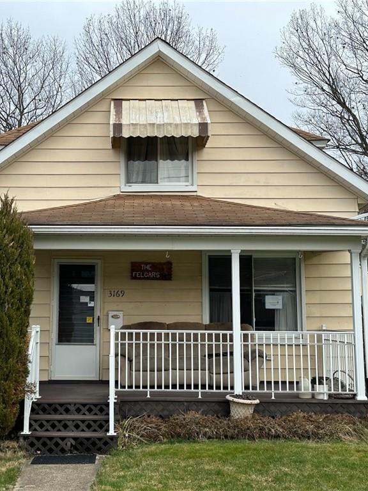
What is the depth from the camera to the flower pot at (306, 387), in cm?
761.3
